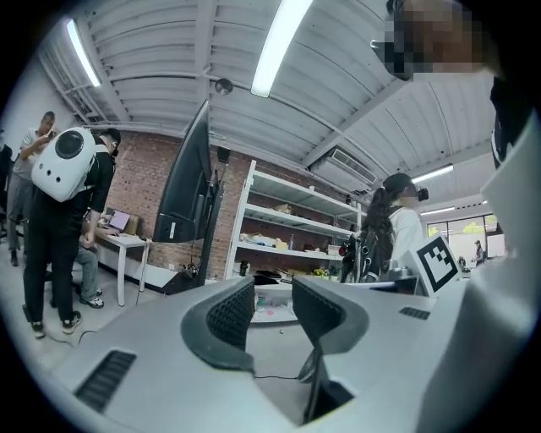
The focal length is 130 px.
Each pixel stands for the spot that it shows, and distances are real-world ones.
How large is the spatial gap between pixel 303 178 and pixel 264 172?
0.846 meters

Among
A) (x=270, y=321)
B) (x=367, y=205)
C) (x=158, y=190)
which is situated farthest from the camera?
(x=367, y=205)

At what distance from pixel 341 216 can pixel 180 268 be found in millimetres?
3079

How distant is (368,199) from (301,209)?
210.2 cm

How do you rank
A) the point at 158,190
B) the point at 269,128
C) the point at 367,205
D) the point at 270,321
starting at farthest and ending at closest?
1. the point at 367,205
2. the point at 269,128
3. the point at 158,190
4. the point at 270,321

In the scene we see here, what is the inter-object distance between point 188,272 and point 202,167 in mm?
891

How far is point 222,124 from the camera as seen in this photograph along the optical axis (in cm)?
192.2

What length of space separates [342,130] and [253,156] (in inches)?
60.59

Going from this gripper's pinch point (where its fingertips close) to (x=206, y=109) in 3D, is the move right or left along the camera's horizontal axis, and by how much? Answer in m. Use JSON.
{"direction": "left", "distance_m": 0.338}

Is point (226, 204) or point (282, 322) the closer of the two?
point (282, 322)

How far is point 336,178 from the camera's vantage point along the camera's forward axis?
244.3 centimetres

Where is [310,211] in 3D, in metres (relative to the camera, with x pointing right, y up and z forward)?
(0.745, 0.074, 2.387)

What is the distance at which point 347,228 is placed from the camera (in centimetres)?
263.7

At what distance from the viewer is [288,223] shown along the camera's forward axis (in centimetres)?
206.9

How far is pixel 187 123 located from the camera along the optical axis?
179.6 cm

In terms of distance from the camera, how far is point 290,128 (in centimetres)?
184.1

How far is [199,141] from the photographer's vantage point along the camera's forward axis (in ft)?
1.772

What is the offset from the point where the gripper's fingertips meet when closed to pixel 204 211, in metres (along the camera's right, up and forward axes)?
(-0.508, 0.075, 0.765)

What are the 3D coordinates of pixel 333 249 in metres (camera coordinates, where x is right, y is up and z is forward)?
(0.967, -0.539, 1.852)

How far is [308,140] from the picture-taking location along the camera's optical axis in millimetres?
2029

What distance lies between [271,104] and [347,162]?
1.562 meters

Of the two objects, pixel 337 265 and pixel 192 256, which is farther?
pixel 337 265

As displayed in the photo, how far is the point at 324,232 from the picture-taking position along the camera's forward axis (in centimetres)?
217.6

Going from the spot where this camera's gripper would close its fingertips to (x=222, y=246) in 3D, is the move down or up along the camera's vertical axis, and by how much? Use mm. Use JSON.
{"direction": "down", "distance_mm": 427}

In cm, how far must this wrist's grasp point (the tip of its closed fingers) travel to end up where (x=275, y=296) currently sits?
211.6

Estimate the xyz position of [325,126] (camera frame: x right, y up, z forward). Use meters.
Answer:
(0.827, 1.381, 1.668)

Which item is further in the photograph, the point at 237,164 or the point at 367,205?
the point at 367,205
